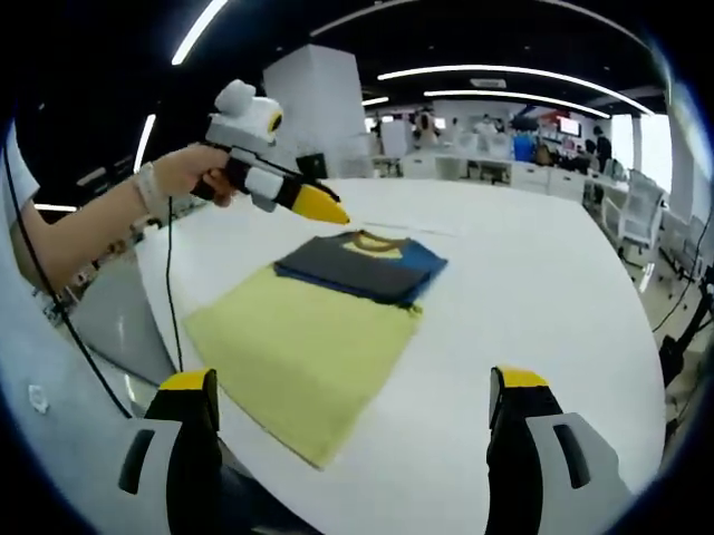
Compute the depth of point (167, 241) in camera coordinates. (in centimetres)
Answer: 98.8 centimetres
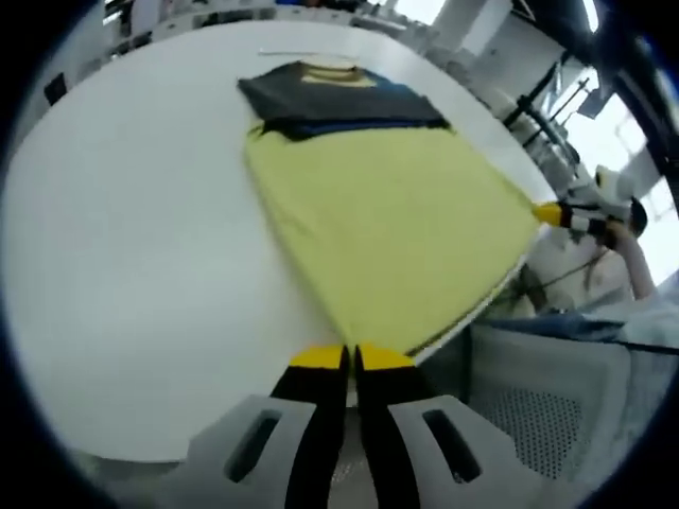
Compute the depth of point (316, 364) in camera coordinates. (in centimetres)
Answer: 9.1 centimetres
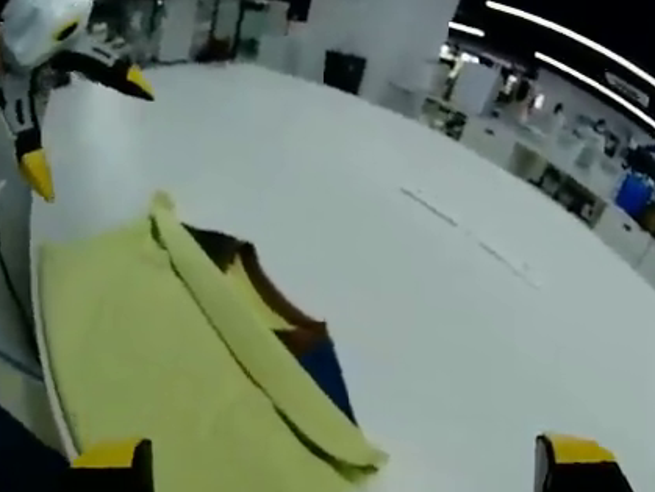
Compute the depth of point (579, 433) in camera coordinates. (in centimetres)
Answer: 22.7 centimetres
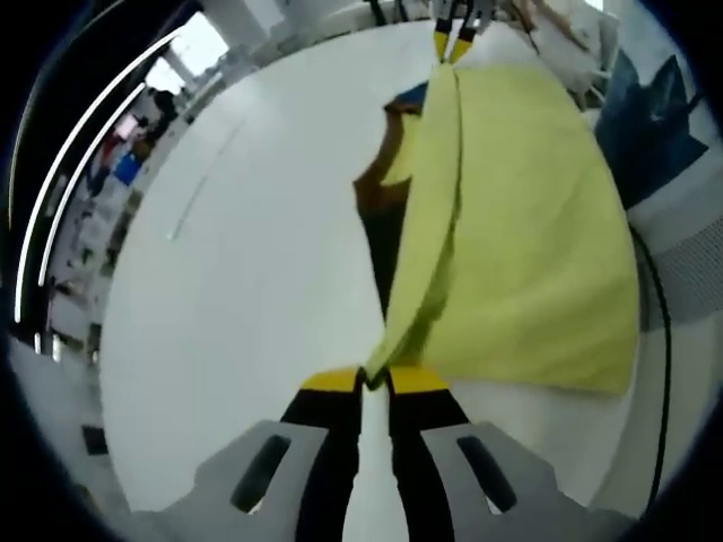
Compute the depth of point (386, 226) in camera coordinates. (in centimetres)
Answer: 16.9 centimetres
